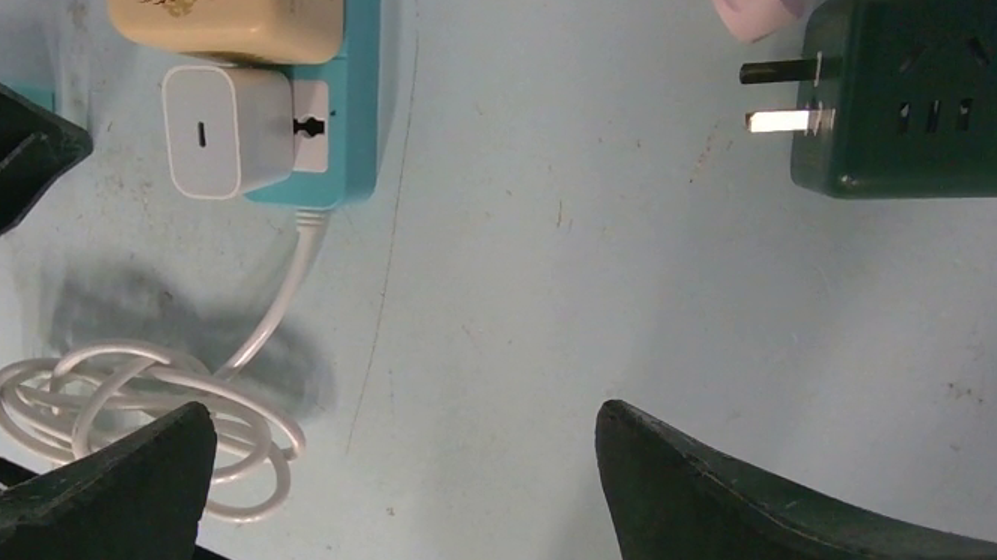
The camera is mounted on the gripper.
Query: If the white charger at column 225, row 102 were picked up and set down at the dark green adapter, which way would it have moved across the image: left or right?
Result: right
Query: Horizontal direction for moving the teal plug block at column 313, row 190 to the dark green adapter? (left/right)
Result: right
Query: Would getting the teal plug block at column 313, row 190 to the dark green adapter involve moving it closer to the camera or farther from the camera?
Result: closer
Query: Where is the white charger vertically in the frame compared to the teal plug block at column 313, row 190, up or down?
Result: up
